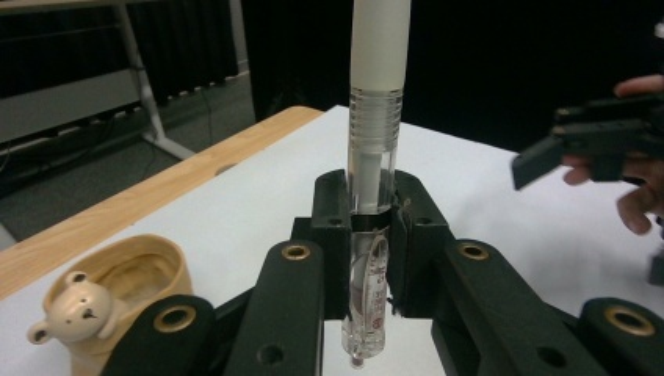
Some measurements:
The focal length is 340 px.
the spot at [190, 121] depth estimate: 200 cm
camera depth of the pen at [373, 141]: 8 cm
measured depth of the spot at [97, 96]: 147 cm
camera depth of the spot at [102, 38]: 159 cm
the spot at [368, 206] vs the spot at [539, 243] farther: the spot at [539, 243]
